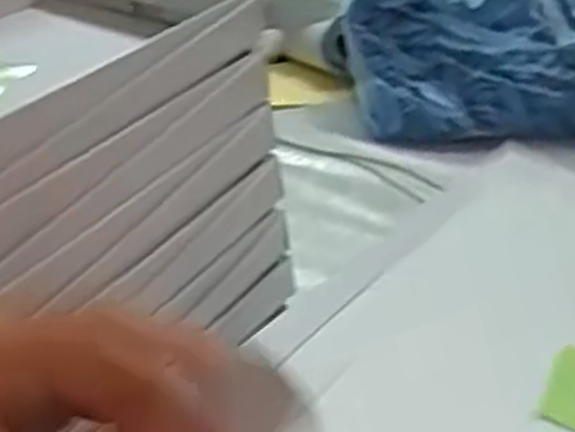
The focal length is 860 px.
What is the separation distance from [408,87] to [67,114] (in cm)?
54.2

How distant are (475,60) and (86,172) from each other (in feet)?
1.815

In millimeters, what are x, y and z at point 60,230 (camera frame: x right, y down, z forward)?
(-99, 6, 380)

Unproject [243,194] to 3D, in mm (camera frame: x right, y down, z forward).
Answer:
(-26, -12, 500)

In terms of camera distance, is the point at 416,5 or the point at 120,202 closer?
the point at 120,202

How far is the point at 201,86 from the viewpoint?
0.444m

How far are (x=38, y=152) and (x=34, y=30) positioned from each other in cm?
17.0

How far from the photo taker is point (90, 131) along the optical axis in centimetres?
37.3

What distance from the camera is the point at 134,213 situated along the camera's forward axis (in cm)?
42.2

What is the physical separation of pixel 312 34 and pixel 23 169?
0.667 metres

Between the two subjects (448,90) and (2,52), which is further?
(448,90)

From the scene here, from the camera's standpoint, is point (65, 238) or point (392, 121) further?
point (392, 121)

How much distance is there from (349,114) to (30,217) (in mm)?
567

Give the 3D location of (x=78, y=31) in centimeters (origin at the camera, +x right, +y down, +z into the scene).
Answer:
(-12.2, -10.8, 50.5)

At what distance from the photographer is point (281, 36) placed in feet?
3.347

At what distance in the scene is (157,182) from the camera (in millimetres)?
431

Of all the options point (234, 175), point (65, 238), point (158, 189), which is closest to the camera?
point (65, 238)

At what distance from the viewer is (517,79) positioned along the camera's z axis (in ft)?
2.778

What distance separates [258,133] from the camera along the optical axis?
503mm

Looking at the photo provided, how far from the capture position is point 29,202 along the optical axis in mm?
355

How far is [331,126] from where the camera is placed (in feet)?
2.881

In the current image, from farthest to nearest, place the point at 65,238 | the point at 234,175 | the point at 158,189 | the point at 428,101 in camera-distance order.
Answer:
the point at 428,101 > the point at 234,175 > the point at 158,189 > the point at 65,238

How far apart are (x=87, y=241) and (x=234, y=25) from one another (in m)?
0.138
